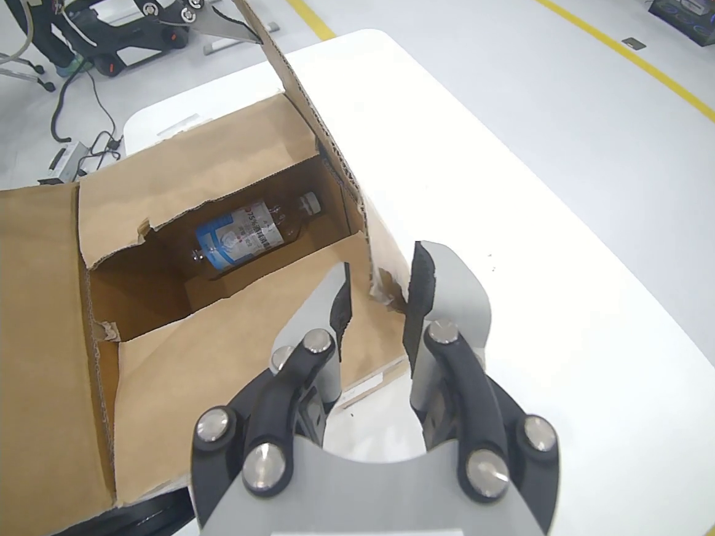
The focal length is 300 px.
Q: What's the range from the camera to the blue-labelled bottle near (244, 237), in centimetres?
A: 36.1 centimetres
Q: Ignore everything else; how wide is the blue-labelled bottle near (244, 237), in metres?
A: 0.061 metres
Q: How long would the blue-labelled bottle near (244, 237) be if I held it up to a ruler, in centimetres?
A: 18.0 centimetres
